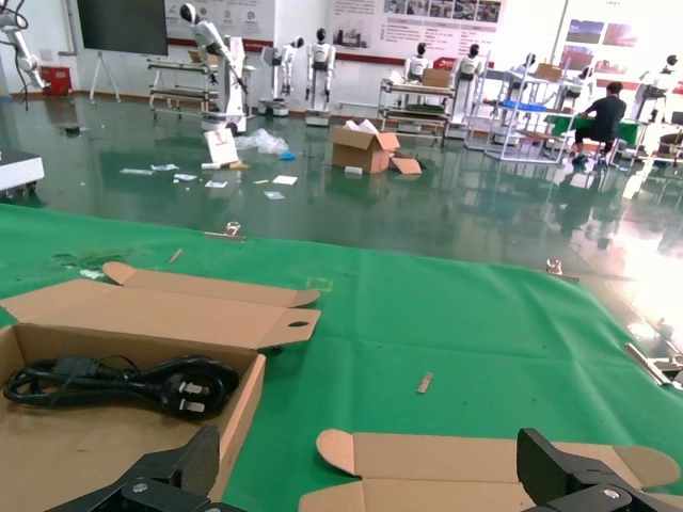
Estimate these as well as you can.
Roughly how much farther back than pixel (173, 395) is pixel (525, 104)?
~4.72 m

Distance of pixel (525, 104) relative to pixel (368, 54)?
~2.17 m

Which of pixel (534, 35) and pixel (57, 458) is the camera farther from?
pixel (534, 35)

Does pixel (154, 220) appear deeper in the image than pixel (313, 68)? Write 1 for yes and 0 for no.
0

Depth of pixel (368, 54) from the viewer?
~5.68 m

